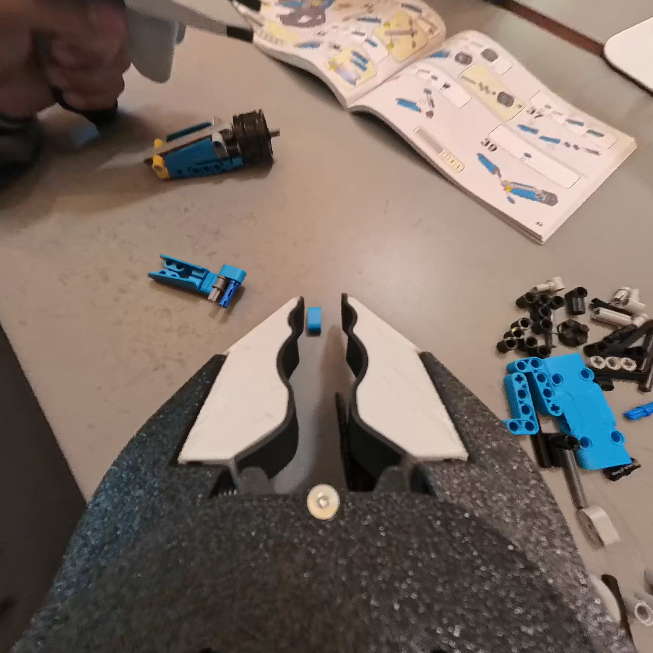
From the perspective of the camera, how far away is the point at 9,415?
0.144m

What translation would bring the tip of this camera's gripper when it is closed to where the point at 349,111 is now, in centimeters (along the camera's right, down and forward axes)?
(2.0, -16.5, 7.7)

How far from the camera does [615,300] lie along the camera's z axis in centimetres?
16.9

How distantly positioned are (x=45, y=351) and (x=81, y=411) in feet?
0.159

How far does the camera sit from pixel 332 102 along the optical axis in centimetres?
23.4

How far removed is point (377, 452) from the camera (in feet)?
0.227

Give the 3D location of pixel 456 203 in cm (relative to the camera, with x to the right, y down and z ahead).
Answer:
(9.4, -8.8, 19.7)

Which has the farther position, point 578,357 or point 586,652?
point 578,357

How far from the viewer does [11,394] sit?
151 millimetres

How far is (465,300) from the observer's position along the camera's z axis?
17.3cm

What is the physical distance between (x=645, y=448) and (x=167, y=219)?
319mm

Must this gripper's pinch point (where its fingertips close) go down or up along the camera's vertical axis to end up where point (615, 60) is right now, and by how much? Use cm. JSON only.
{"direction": "up", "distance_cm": 21.4}

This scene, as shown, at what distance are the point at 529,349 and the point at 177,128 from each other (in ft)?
1.011

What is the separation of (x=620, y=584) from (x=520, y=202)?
0.707ft

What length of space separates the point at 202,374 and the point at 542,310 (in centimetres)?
18.7

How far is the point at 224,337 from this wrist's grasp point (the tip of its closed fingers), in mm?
68

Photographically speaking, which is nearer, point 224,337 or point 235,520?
point 235,520

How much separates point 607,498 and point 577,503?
0.056ft

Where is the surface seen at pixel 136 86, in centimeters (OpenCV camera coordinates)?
(-17.1, -21.6, 24.7)

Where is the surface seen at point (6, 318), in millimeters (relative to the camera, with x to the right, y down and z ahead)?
(-206, -5, 176)

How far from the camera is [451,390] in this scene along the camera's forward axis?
0.080 metres

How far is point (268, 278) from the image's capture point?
0.182m

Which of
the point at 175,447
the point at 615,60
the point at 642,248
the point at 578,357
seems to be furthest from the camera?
the point at 615,60

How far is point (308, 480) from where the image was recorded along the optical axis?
14.2 centimetres

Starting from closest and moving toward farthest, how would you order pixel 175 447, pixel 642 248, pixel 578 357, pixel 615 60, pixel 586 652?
pixel 586 652 → pixel 175 447 → pixel 578 357 → pixel 642 248 → pixel 615 60

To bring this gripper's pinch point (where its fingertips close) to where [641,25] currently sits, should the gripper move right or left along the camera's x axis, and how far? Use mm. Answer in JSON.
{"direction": "right", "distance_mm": 288}

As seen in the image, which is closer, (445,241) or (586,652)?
(586,652)
